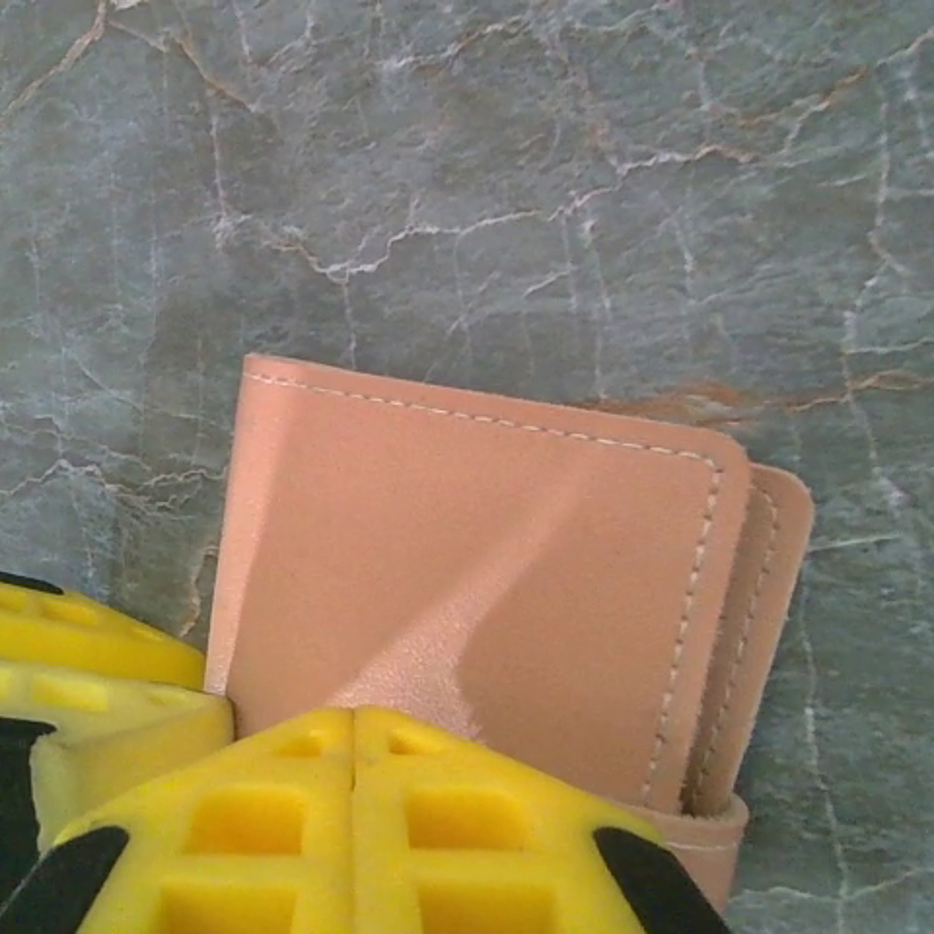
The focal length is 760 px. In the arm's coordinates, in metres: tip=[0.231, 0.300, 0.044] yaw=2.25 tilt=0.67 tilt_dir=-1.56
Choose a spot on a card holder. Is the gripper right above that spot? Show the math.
Card holder: at (551, 582)
Spot straight below the gripper: (409, 713)
Error right in the image ≈ 0.020 m
Error up in the image ≈ 0.020 m
Image right, in the arm's axes = (cos(yaw), sin(yaw)) = (cos(2.25), sin(2.25)) = (-0.628, 0.778)
Image up, in the arm's axes = (-sin(yaw), cos(yaw)) = (-0.778, -0.628)
Move = error right × image right + error up × image up = 0.020 × (-0.628, 0.778) + 0.020 × (-0.778, -0.628) = (-0.028, 0.003) m
Target = tip + move = (0.231, 0.300) + (-0.028, 0.003) = (0.203, 0.303) m
Length of the move = √((-0.028)² + 0.003²) = 0.028 m
Lined up (within 0.02 m)? 0.028 ≥ 0.02, so no
